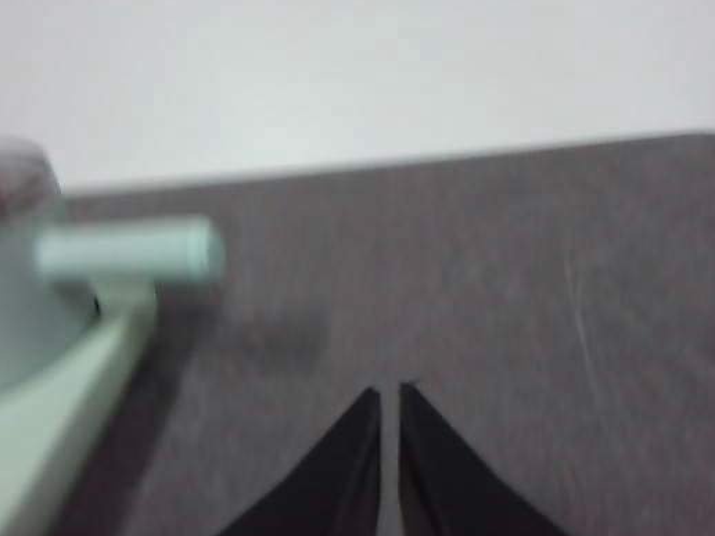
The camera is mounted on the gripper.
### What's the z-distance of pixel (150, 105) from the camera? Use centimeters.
70.9

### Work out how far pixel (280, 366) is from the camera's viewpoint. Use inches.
15.8

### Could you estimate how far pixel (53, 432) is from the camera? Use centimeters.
28.1

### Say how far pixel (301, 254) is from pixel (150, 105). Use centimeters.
30.3

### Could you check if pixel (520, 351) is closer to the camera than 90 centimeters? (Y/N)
Y.

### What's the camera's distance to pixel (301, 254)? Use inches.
21.2

